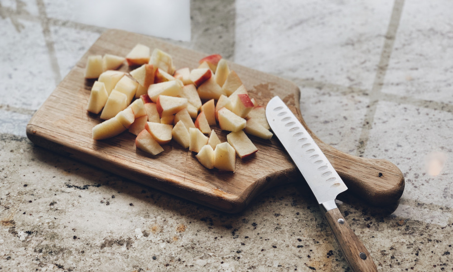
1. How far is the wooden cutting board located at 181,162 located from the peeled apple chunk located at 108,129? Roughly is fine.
9 cm
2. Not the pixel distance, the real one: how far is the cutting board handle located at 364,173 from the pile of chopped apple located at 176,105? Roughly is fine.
22 cm
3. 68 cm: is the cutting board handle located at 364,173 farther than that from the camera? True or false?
false
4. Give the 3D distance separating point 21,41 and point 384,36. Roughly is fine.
52 cm
